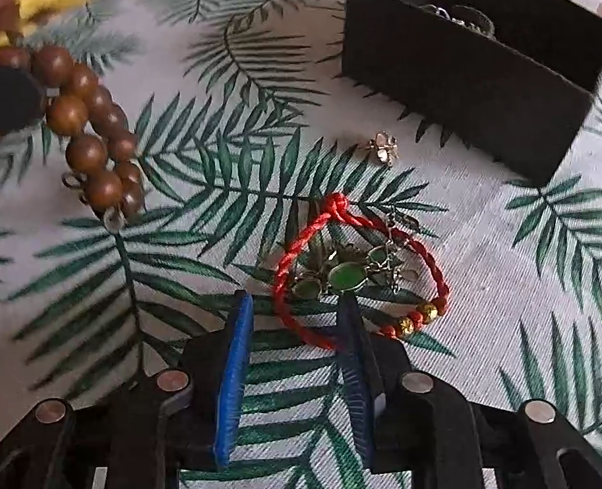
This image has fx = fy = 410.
Query: Which is the far one, the surface at (455, 63) or the surface at (200, 480)?
Result: The surface at (455, 63)
Query: Let me know the depth of the surface at (430, 172). I need it in cm.
Result: Approximately 17.3 centimeters
Query: which one closer to camera, the surface at (521, 89) or the surface at (177, 50)?
Result: The surface at (521, 89)
Query: Depth estimate for the surface at (208, 133), please. I need it in cm.
Result: Approximately 18.7 centimeters
Query: I need the actual distance from the surface at (208, 133) to the surface at (521, 89), not the on-screen one. I need it in cm.
Result: Approximately 14.5 centimeters
